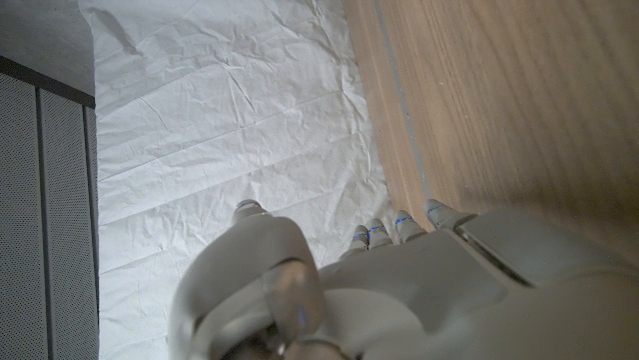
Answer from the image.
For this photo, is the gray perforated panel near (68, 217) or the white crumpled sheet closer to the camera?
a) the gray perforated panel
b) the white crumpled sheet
b
